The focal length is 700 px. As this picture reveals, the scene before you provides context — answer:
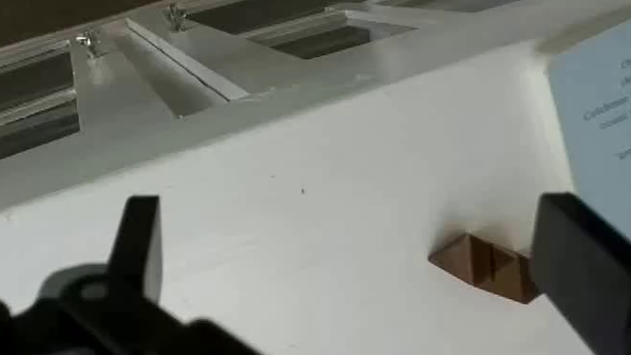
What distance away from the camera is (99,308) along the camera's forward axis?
10.8cm

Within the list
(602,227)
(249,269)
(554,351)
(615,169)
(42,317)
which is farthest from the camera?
(554,351)

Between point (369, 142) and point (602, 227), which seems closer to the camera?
point (602, 227)

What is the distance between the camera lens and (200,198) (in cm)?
31.7

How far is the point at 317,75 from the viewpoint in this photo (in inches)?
14.30

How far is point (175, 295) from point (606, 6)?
26.7 centimetres

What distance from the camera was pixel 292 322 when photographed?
35.2 cm

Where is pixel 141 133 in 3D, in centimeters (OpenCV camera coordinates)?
(-8.6, -2.2, 33.7)

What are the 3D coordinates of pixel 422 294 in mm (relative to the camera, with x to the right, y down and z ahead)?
(53, 60, 374)

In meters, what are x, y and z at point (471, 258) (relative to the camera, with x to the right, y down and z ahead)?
(0.075, 0.039, 0.359)

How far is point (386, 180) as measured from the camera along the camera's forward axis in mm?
347

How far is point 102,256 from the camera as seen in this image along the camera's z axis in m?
0.309

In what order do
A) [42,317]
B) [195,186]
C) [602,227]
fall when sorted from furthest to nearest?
[195,186] > [602,227] > [42,317]

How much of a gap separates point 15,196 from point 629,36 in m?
0.305

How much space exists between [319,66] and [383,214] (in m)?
0.087

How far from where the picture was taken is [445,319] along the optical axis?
0.383 metres

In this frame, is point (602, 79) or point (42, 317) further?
point (602, 79)

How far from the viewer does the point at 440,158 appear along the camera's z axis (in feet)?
1.159

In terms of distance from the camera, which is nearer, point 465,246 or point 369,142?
point 369,142

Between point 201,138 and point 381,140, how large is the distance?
0.282 ft

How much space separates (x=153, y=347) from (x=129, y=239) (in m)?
0.042

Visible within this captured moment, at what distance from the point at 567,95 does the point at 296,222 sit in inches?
5.83

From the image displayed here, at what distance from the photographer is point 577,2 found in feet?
1.263
